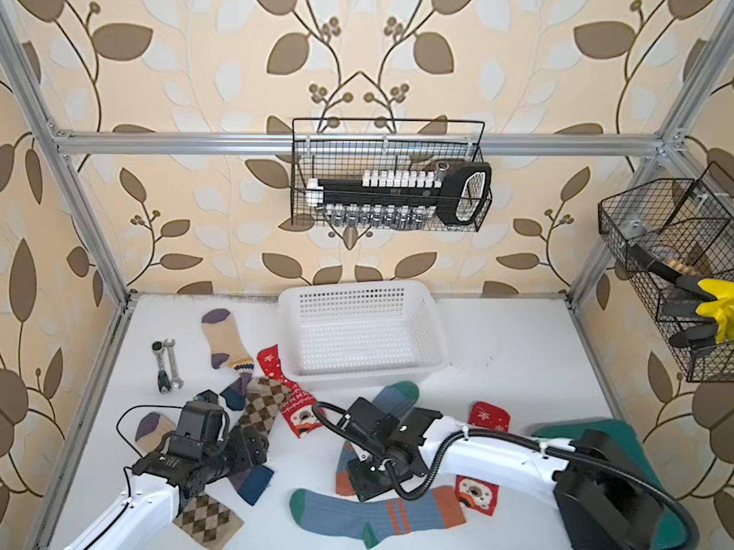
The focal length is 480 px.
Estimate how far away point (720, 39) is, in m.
0.79
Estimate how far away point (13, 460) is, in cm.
84.6
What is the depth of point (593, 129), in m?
0.93
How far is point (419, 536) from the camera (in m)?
0.84
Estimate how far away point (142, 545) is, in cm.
53.7
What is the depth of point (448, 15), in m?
0.78
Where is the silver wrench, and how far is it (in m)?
(169, 344), 1.130 m
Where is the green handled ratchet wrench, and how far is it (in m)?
(164, 383), 1.049 m
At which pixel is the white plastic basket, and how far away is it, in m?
(331, 336), 1.152 m
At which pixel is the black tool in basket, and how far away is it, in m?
(701, 338), 0.652 m
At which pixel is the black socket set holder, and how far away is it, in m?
(459, 192), 0.853 m
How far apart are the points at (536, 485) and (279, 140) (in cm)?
75.2
